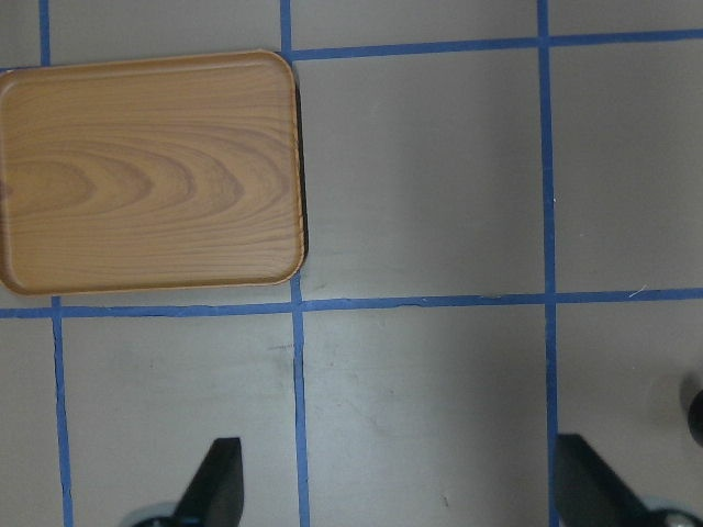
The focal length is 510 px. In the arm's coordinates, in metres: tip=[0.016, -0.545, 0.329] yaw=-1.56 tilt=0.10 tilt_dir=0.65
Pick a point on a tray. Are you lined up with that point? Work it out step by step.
Tray: pixel (149, 172)
Where the gripper would land: (389, 317)
Error right in the image ≈ -0.231 m
Error up in the image ≈ 0.142 m
Image right, in the arm's axes = (cos(yaw), sin(yaw)) = (cos(-1.56), sin(-1.56)) = (0.011, -1.000)
Image up, in the arm's axes = (-sin(yaw), cos(yaw)) = (1.000, 0.011)
Move = error right × image right + error up × image up = -0.231 × (0.011, -1.000) + 0.142 × (1.000, 0.011) = (0.139, 0.233) m
New position = tip + move = (0.016, -0.545) + (0.139, 0.233) = (0.155, -0.312) m
Distance to move = √(0.139² + 0.233²) = 0.271 m
Lined up (within 0.02 m)? 0.271 ≥ 0.02, so no
